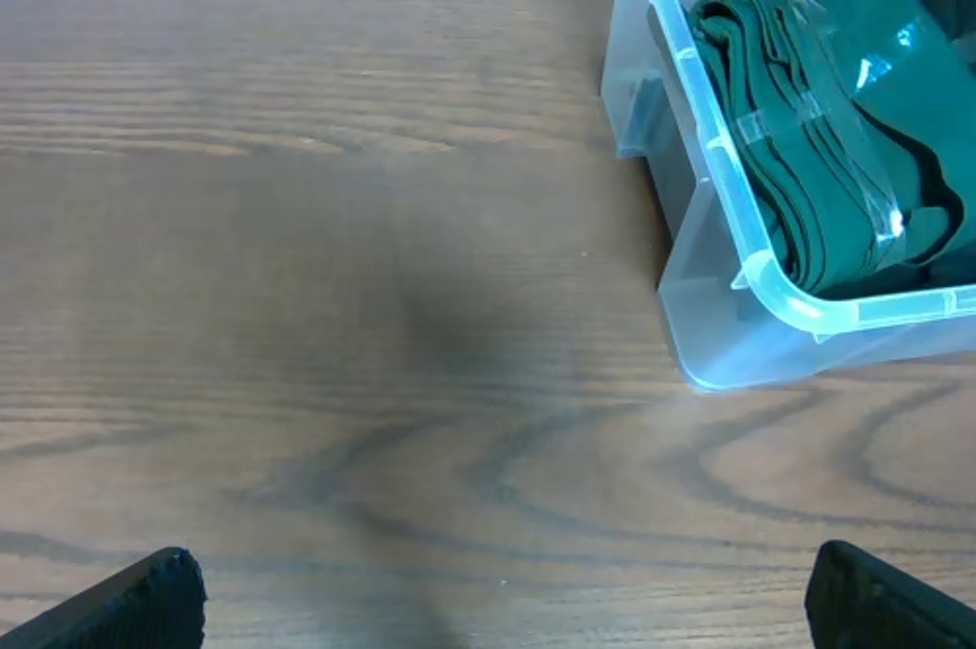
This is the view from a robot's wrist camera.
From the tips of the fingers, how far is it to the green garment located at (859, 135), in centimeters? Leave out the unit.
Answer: 27.9
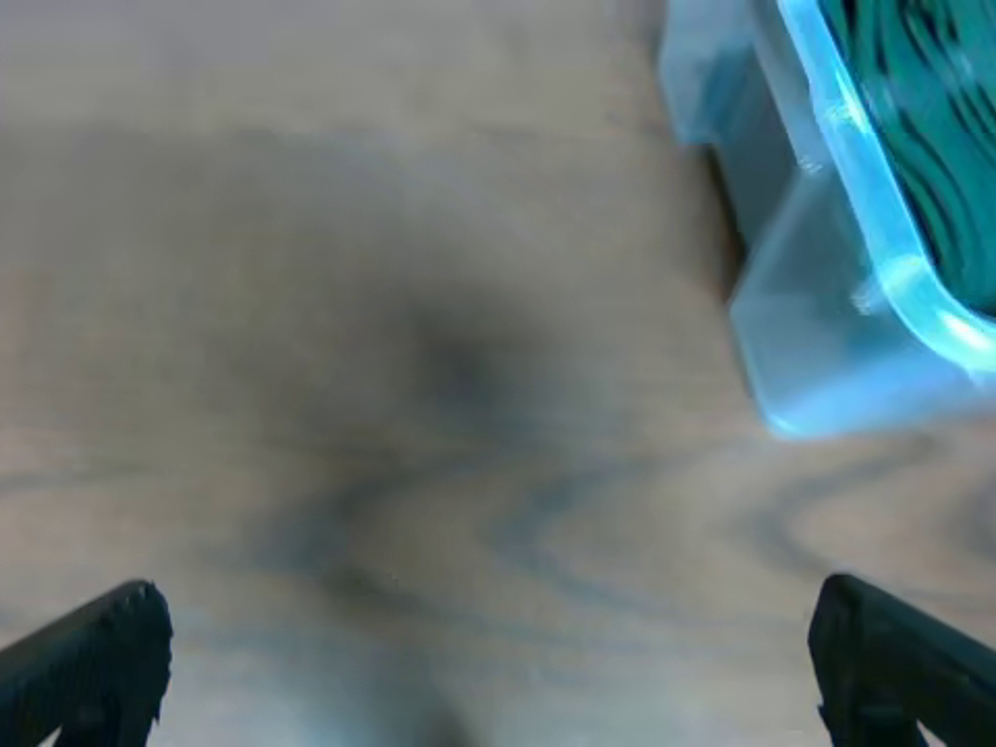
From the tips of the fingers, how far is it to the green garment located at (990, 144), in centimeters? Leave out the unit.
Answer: 24.3
